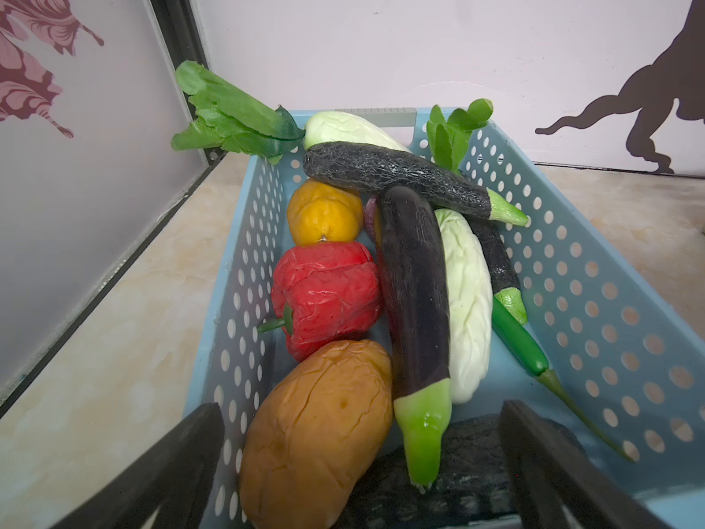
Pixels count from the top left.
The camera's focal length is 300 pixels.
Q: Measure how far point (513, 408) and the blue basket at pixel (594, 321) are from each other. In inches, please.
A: 4.7 in
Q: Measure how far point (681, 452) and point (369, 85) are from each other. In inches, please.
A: 16.2 in
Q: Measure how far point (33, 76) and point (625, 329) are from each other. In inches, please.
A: 17.2 in
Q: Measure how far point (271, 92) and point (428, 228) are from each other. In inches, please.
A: 13.5 in
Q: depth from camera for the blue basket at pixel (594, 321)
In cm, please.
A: 16.9 cm
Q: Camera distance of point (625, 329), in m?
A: 0.151 m
